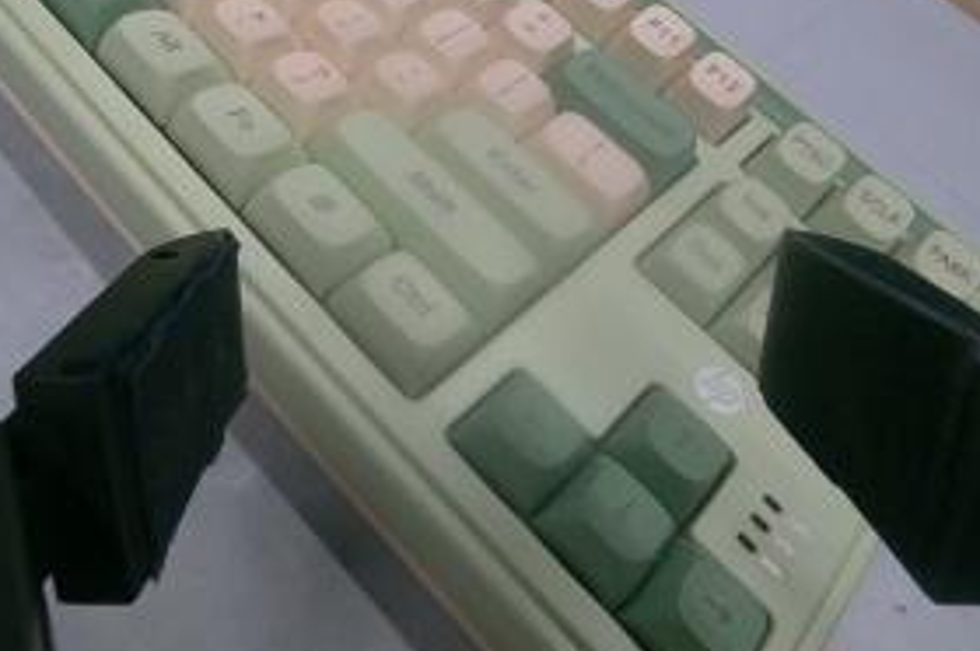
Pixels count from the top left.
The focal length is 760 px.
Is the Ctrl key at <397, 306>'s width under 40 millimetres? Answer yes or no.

yes

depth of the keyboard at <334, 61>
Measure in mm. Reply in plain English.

The depth is 161 millimetres.

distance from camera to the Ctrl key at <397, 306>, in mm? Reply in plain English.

Depth: 128 millimetres.

